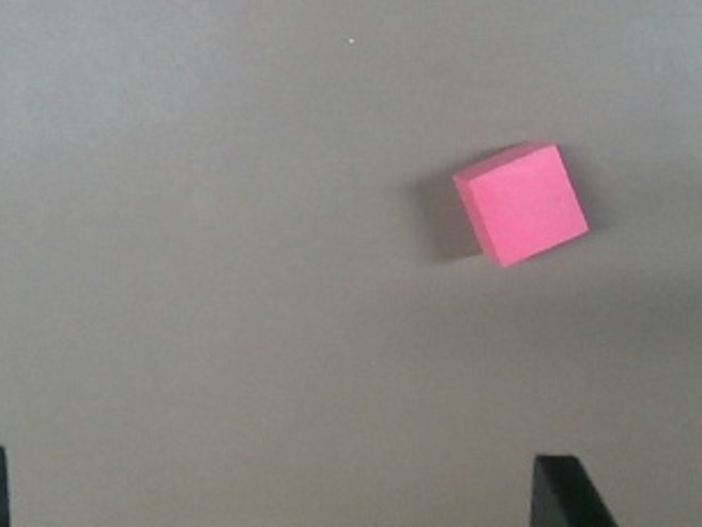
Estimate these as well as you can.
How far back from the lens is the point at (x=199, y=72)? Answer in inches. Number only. 23.3
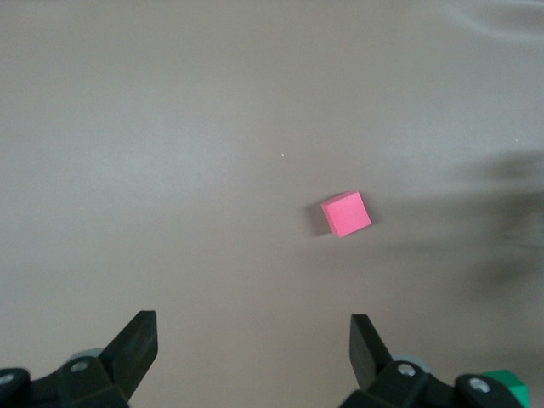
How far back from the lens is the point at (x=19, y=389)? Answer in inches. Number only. 3.8
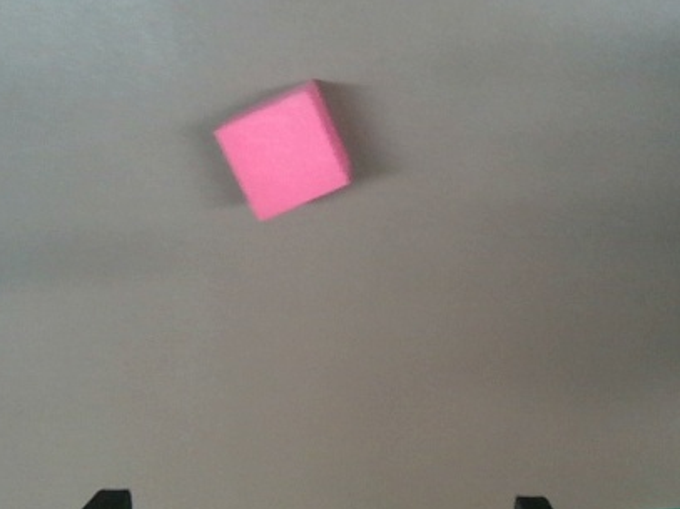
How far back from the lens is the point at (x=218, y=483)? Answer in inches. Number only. 21.1
